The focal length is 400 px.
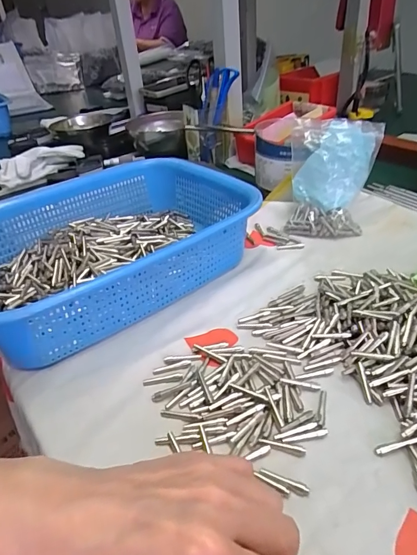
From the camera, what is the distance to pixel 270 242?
45.1cm

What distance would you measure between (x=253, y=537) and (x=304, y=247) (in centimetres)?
32.1

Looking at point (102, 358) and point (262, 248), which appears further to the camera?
point (262, 248)

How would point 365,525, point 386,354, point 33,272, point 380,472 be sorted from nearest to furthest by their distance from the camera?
point 365,525 < point 380,472 < point 386,354 < point 33,272

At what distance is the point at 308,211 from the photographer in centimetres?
45.7

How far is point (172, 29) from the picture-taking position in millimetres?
2140

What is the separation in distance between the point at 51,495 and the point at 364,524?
0.523 ft

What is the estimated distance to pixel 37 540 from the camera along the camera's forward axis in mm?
154

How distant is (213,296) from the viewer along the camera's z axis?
37.8 cm

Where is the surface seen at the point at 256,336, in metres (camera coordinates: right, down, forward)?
(0.039, 0.049, 0.333)

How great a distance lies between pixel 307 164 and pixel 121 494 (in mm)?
386

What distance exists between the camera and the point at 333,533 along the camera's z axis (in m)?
0.21

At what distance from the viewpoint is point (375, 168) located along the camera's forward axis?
0.57 meters

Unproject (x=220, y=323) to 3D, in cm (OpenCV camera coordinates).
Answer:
(1.0, 4.0, 34.7)

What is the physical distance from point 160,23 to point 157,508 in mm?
2374

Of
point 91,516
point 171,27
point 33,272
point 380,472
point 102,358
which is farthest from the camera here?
point 171,27

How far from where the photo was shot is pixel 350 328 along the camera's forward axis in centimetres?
31.7

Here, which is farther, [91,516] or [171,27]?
[171,27]

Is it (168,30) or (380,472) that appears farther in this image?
(168,30)

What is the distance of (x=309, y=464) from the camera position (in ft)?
0.80

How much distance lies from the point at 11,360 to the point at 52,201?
0.19 meters

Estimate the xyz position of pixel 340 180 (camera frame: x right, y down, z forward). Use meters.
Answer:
(0.145, -0.106, 0.443)

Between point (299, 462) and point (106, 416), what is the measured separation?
13.2 cm
